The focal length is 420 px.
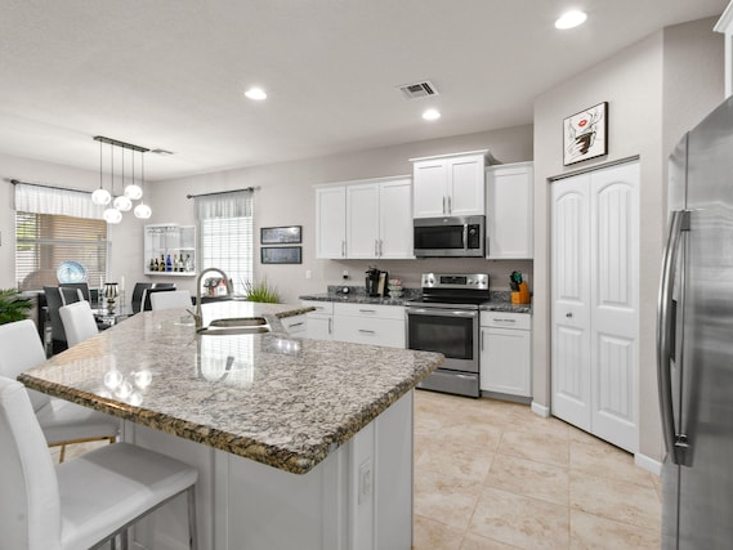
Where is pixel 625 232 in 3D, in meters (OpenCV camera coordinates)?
(1.69, -0.28, 2.84)

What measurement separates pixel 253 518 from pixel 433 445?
186 centimetres

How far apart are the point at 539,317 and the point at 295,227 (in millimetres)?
3268

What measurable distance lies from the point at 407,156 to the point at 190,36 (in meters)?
2.80

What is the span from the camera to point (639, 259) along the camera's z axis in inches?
107

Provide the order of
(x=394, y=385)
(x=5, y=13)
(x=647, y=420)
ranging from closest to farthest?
1. (x=394, y=385)
2. (x=5, y=13)
3. (x=647, y=420)

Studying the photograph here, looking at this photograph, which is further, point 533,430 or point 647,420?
point 533,430

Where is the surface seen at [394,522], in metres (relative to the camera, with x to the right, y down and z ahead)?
(0.10, 0.91, 1.56)

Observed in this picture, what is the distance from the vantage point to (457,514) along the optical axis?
84.7 inches

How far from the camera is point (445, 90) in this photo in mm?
3406

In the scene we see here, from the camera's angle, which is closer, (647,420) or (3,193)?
(647,420)

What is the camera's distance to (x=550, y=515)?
7.09ft

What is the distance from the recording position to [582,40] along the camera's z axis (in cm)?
269

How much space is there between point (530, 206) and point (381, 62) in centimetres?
186

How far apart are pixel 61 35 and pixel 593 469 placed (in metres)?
4.14

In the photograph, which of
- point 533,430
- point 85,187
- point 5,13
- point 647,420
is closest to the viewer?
point 5,13

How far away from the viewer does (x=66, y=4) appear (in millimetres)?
2167

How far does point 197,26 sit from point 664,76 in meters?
2.74

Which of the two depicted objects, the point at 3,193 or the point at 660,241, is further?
the point at 3,193

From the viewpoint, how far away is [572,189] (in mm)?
3264

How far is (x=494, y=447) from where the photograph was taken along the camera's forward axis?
2928mm

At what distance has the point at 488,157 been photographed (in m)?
4.16

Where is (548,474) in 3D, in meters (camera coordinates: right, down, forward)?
(1.08, 1.19, 2.57)
